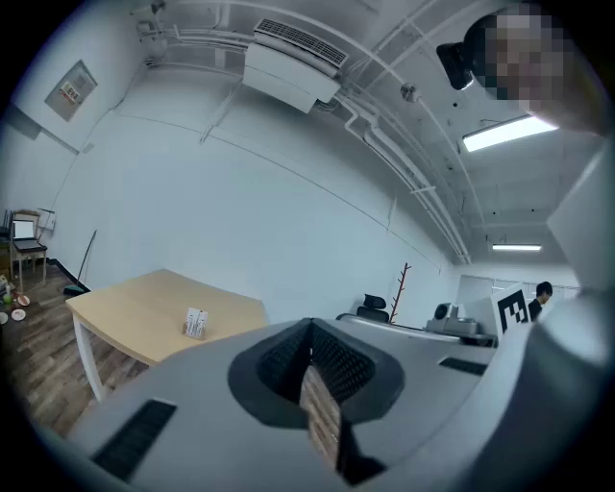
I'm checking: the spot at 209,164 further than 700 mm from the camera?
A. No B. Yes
B

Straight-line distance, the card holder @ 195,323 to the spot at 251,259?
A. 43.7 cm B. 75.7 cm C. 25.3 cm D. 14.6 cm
B

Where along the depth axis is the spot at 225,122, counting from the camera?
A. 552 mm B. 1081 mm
B

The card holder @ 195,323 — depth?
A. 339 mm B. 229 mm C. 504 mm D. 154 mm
C

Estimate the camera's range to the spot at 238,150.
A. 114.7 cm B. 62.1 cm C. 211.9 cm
A

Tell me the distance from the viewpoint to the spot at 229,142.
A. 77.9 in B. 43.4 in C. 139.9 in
B

